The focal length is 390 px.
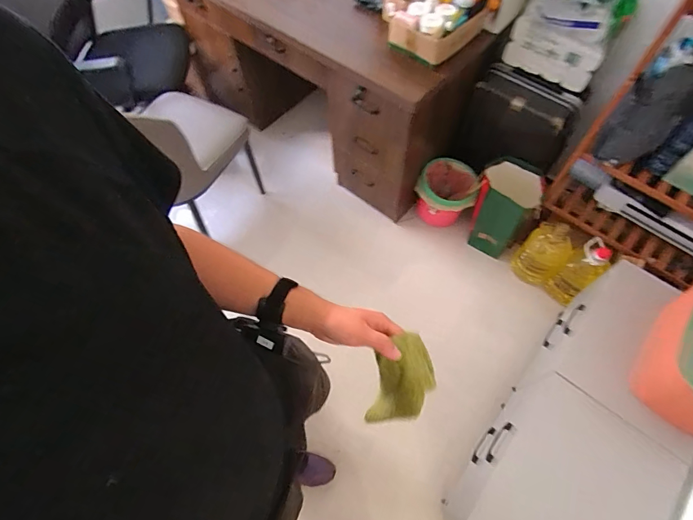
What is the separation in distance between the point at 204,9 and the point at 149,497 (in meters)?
1.86

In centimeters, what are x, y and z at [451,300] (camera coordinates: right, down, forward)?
(49.9, 19.4, 183.3)

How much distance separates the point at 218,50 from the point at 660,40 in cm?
180.2

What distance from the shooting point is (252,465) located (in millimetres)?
454

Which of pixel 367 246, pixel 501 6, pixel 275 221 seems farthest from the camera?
pixel 275 221

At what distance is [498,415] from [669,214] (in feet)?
2.98

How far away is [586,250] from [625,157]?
1.151ft

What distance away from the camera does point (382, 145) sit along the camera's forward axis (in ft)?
4.96

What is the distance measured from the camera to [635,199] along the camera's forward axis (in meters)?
1.36

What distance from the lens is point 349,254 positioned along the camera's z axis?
210.3 cm

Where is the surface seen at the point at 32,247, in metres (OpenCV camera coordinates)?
(-0.439, -0.018, 0.539)

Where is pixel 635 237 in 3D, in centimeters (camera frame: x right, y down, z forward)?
(113.2, -8.9, 151.2)

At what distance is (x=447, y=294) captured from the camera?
1.85 m

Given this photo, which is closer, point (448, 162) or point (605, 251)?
point (605, 251)

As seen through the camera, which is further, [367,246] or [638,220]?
[367,246]

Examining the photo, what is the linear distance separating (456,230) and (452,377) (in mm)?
664

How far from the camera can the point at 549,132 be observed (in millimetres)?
1472

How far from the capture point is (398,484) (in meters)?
1.44

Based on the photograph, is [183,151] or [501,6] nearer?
[501,6]

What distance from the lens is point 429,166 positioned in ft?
5.72

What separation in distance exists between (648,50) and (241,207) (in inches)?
75.39

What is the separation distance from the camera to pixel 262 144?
225.4cm

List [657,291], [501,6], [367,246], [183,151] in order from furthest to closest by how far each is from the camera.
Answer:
[367,246]
[183,151]
[501,6]
[657,291]
